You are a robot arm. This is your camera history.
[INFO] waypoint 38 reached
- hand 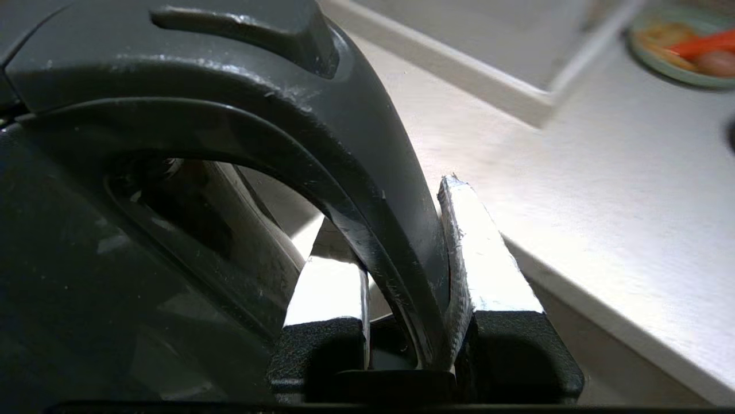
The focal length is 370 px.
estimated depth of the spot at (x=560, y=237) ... 41.6 cm
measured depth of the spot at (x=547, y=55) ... 45.5 cm
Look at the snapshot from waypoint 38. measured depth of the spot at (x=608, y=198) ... 44.5 cm
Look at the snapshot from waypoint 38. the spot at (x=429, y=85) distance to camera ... 56.7 cm
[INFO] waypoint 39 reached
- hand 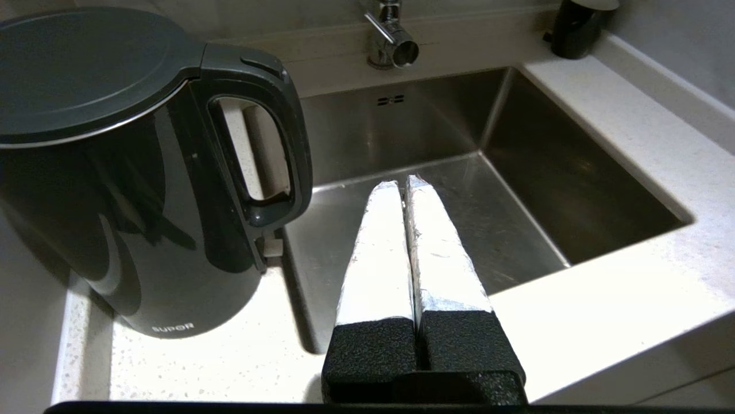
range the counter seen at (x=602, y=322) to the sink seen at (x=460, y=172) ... 48.4 cm
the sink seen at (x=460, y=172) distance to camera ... 81.7 cm
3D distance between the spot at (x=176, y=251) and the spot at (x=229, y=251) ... 4.5 cm
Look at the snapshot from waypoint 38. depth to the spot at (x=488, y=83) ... 52.0 cm
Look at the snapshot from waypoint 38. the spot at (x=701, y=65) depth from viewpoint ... 54.7 cm
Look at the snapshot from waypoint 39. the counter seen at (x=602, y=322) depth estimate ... 37.6 cm
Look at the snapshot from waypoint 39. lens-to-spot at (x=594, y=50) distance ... 72.2 cm
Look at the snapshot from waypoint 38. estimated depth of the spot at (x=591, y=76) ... 57.7 cm
